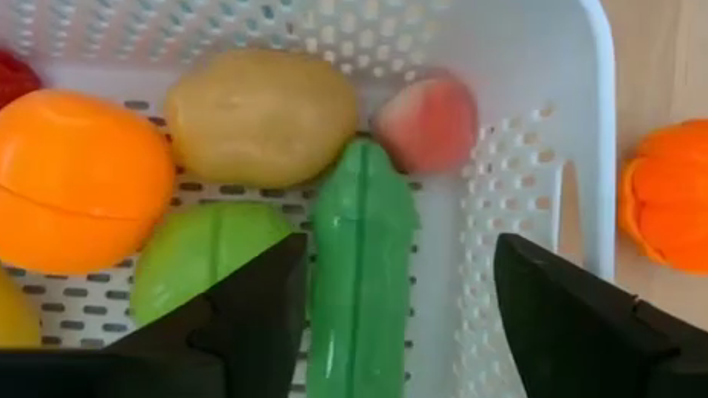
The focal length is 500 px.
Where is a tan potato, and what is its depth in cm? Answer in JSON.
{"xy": [261, 112], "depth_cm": 13.9}
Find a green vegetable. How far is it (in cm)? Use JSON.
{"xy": [208, 240], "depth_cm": 13.5}
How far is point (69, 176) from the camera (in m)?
0.12
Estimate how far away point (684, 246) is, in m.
0.16
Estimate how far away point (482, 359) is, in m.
0.15
